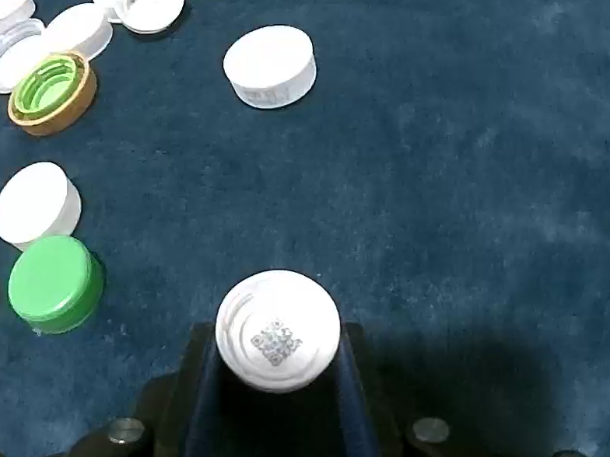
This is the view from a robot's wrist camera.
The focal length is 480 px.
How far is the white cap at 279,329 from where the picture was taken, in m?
0.113 m

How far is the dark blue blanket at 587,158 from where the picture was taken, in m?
0.121 m

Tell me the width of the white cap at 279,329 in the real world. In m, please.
0.029 m

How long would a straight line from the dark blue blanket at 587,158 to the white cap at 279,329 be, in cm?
10.4 cm

